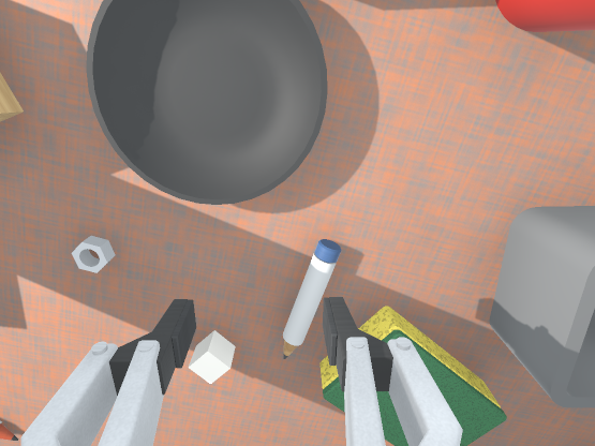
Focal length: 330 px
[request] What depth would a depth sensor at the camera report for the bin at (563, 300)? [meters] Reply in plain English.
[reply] Approximately 0.170 meters.
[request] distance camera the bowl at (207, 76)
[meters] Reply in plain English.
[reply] 0.168 meters.
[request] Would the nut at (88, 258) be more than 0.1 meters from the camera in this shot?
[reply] yes
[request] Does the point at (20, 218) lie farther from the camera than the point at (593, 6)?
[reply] yes
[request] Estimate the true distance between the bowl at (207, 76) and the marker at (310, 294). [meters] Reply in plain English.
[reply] My estimate is 0.139 meters.
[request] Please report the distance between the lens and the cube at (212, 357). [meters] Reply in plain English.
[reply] Approximately 0.218 meters.
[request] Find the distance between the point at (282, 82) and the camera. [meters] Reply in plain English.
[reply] Maybe 0.169 meters.
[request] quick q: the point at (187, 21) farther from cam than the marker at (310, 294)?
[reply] no
